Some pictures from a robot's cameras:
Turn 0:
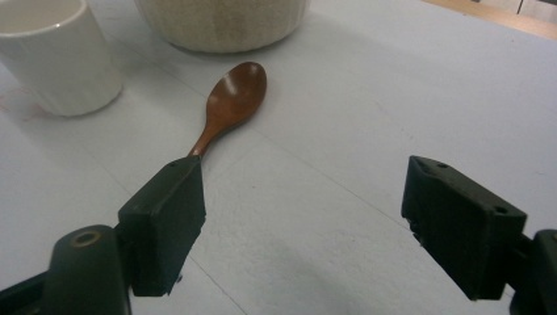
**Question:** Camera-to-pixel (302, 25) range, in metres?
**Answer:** approx. 0.310 m

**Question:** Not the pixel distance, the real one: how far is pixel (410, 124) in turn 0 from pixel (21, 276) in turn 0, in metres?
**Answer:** approx. 0.261 m

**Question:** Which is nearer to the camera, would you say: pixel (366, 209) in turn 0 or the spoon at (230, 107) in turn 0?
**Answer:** pixel (366, 209) in turn 0

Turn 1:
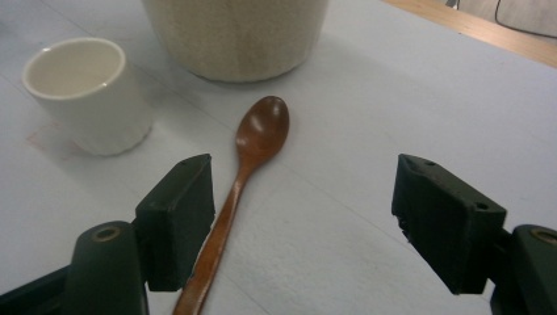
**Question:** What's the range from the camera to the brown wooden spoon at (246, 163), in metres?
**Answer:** approx. 0.225 m

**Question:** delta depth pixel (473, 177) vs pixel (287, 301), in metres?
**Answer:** approx. 0.057 m

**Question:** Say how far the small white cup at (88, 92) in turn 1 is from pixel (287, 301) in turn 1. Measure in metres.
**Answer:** approx. 0.182 m

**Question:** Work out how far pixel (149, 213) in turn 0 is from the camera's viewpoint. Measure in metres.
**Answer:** approx. 0.064 m

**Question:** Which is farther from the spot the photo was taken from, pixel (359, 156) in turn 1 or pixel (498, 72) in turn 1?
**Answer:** pixel (498, 72) in turn 1

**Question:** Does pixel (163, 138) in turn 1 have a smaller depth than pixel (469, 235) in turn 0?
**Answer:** no

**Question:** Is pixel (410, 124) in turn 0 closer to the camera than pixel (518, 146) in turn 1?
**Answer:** yes

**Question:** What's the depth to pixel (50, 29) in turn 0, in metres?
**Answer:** approx. 0.169 m

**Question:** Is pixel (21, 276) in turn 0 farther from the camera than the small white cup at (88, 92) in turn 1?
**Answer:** no

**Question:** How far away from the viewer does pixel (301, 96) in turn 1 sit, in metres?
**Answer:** approx. 0.281 m

